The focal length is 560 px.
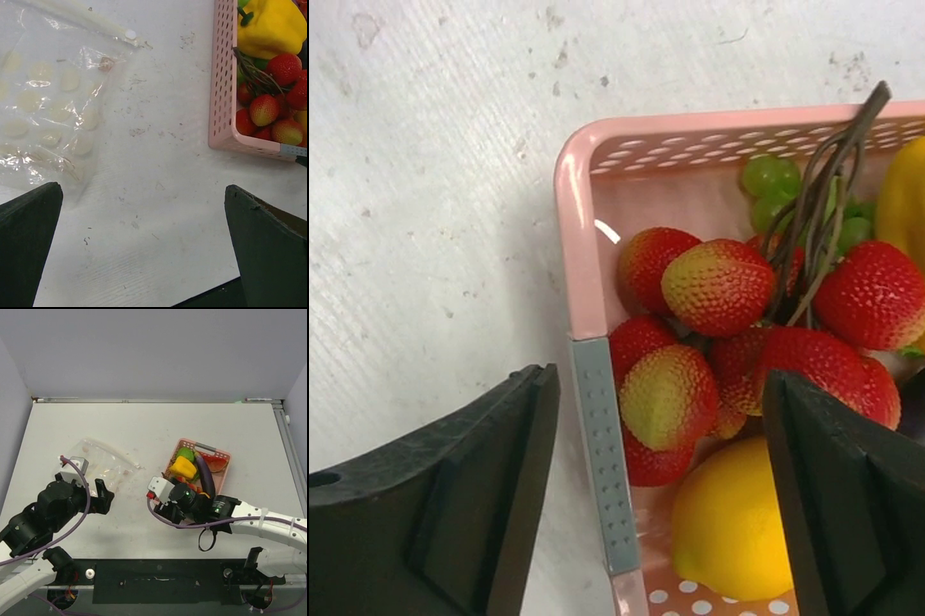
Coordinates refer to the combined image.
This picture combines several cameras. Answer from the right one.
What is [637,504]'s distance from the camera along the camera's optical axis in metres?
0.262

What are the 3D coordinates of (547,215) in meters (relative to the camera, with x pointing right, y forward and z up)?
(-0.030, 0.249, 0.041)

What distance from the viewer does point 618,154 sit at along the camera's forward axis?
197mm

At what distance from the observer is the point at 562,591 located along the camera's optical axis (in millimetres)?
266

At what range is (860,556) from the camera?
0.077 m

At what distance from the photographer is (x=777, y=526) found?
21.4 cm

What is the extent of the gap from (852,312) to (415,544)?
15.5 centimetres

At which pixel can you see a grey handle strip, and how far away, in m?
(603, 449), 0.176 m

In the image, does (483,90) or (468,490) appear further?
(483,90)

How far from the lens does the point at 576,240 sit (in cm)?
16.8

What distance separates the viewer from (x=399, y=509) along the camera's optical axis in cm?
6.7

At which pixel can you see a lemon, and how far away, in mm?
(734, 526), 216 mm

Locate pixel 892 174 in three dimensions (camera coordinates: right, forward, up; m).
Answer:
(0.114, 0.219, 0.055)

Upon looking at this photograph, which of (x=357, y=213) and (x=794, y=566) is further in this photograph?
(x=357, y=213)

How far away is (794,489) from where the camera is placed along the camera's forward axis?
115 mm

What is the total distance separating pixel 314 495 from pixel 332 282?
184 mm

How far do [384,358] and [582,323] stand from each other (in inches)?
4.25

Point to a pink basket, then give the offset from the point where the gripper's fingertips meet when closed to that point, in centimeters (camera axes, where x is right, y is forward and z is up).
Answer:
(582, 257), offset (-2.2, 2.0, 3.3)

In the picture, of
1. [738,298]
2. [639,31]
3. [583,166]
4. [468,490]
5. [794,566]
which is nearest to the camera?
[468,490]

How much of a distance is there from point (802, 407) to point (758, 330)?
0.300 feet
